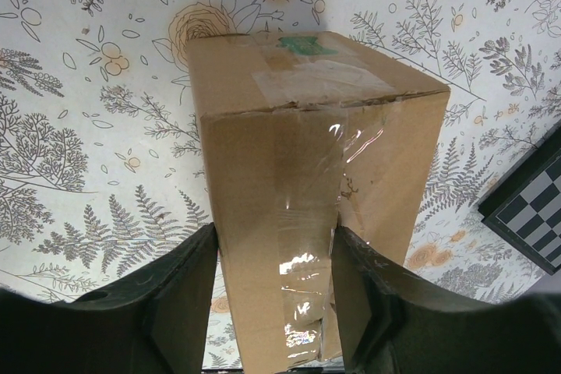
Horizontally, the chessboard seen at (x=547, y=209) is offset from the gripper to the right.
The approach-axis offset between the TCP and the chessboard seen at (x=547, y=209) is 176mm.
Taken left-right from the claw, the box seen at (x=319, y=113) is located 14mm to the right.
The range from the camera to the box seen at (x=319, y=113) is 109mm.
